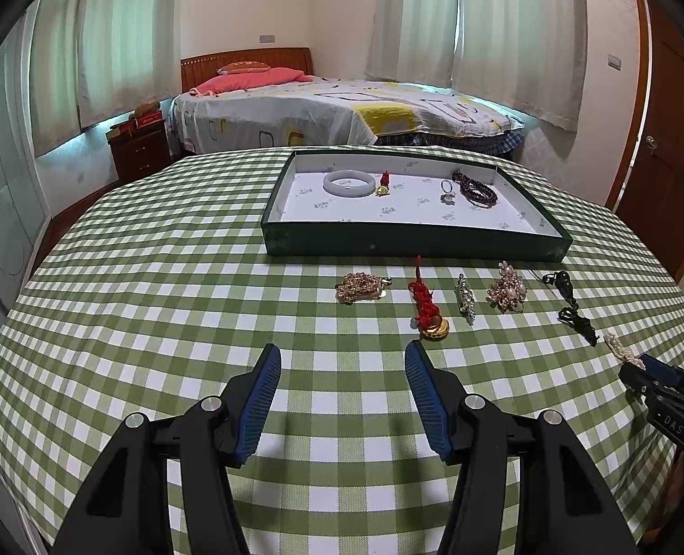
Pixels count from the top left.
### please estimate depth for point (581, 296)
21.7 cm

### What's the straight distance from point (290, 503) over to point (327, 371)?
8.5 cm

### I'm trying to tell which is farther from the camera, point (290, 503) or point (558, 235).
Point (558, 235)

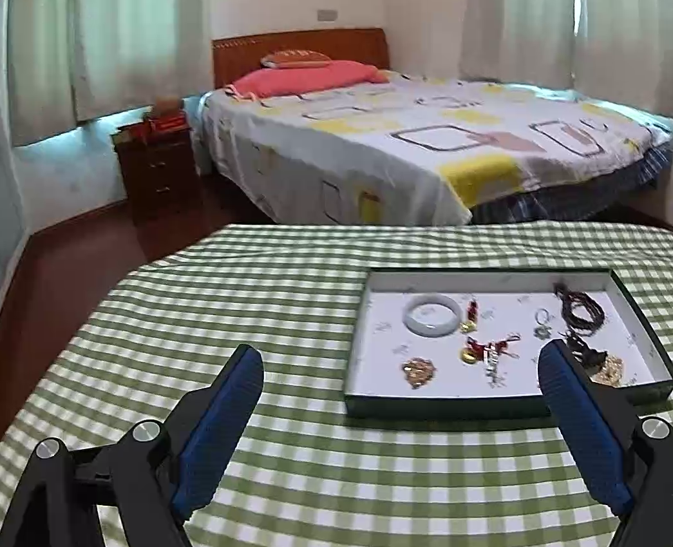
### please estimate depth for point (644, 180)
120.9 cm

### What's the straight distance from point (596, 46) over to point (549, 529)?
199.7 cm

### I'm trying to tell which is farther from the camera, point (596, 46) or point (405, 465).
Point (596, 46)

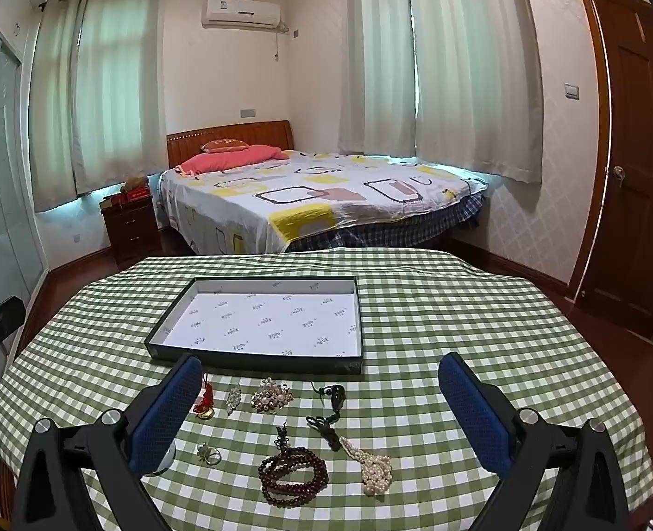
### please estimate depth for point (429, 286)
56.4 cm

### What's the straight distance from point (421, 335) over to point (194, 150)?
267.6 cm

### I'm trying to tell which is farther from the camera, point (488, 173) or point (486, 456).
Point (488, 173)

